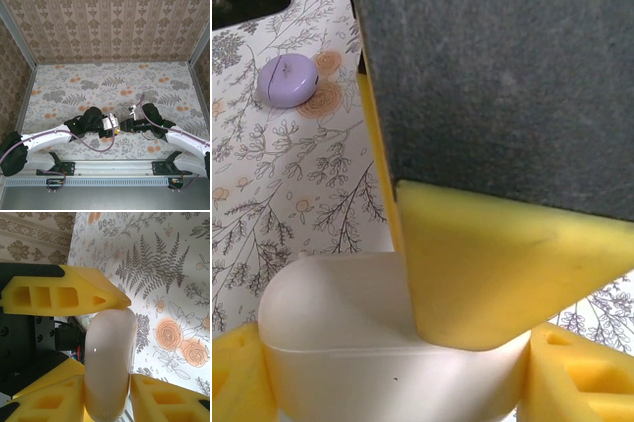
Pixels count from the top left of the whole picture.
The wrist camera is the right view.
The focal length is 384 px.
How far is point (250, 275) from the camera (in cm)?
24.7
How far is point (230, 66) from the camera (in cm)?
34.7
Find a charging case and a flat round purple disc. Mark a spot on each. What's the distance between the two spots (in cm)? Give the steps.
Charging case: pixel (366, 361), depth ≈ 7.4 cm
Flat round purple disc: pixel (287, 79), depth ≈ 29.7 cm
Gap across the image ≈ 14.8 cm
Depth gap = 29.7 - 7.4 = 22.3 cm
Distance = sqrt(gap across the image^2 + depth gap^2) = sqrt(14.8^2 + 22.3^2) = 26.8 cm
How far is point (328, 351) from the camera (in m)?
0.073
